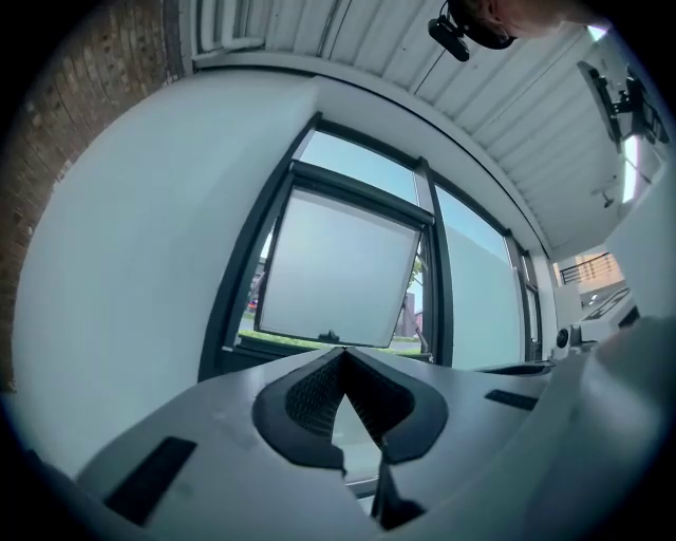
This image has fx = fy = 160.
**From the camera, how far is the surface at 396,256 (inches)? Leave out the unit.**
36.8

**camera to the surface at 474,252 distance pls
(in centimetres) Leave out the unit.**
106.6

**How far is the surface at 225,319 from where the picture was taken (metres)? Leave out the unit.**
0.403

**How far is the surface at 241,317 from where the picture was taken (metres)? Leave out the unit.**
0.440

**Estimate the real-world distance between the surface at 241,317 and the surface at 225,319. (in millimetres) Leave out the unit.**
49

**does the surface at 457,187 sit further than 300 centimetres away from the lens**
No

